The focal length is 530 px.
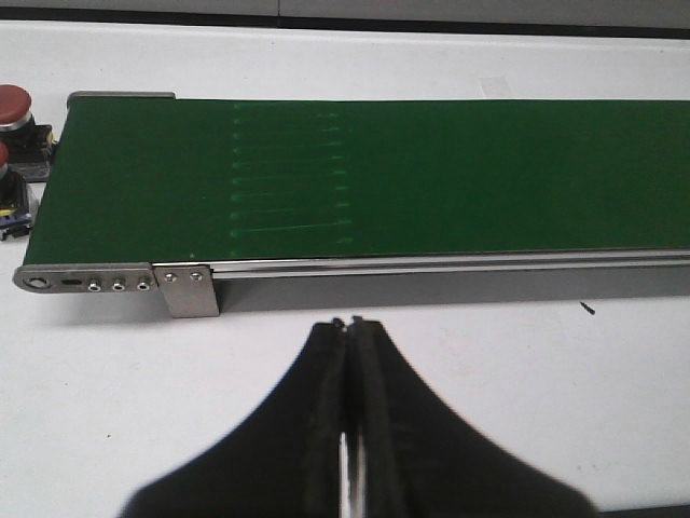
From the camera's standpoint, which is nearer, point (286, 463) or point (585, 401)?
point (286, 463)

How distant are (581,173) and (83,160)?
36.0cm

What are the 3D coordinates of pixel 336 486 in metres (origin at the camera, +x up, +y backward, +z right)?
(-0.035, -0.075, -0.001)

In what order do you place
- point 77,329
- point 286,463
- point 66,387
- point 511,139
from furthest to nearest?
point 511,139 → point 77,329 → point 66,387 → point 286,463

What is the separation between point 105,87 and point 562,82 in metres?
0.467

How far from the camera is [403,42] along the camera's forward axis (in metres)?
0.590

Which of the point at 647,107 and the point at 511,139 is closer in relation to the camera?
the point at 511,139

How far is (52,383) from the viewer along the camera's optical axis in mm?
349

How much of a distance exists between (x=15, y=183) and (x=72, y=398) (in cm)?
16.2

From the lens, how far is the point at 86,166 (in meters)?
0.365

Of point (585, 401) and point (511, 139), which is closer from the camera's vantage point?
point (585, 401)

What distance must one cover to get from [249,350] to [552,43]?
488mm

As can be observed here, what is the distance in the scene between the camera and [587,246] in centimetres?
36.2

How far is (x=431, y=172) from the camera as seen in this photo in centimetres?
39.0

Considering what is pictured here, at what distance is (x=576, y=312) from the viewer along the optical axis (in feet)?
1.356

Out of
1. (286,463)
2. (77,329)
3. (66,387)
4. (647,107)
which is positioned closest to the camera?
(286,463)

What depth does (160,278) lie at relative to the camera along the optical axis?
0.335 m

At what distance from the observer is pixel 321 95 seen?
53.0 centimetres

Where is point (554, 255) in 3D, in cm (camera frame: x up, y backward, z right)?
(-1.4, -35.9, 14.1)

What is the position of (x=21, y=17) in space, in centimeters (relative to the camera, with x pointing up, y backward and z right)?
(22.7, -55.7, -34.0)

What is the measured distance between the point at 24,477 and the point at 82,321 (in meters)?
0.103

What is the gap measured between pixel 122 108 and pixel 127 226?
0.110 metres

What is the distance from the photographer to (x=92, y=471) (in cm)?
32.2
